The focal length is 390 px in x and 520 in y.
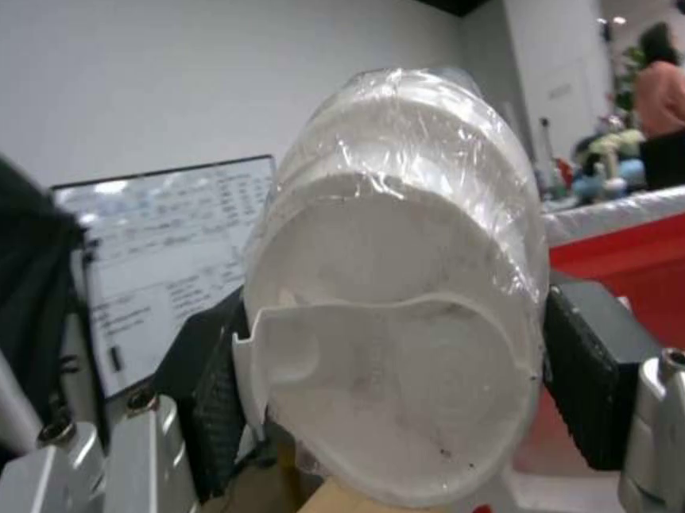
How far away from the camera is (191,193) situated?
94.66 inches

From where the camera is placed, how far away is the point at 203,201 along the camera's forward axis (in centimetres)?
245.2

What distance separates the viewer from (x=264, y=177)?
2757mm

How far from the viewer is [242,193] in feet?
8.662

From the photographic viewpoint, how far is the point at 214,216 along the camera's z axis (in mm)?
2492
